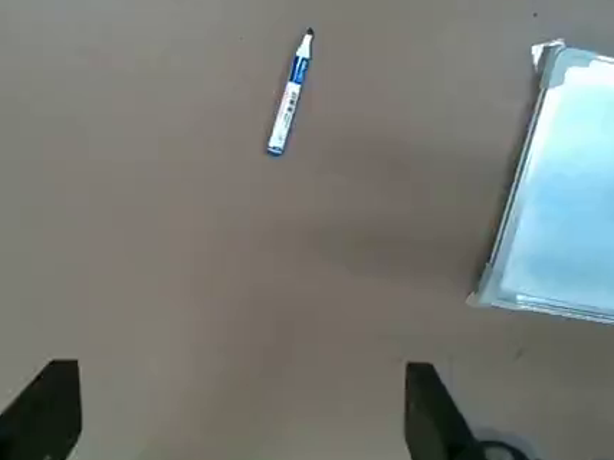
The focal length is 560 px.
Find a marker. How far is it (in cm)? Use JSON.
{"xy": [304, 53], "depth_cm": 57.8}
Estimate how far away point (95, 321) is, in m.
0.641
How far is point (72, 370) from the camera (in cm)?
15.6
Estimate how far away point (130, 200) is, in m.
0.612
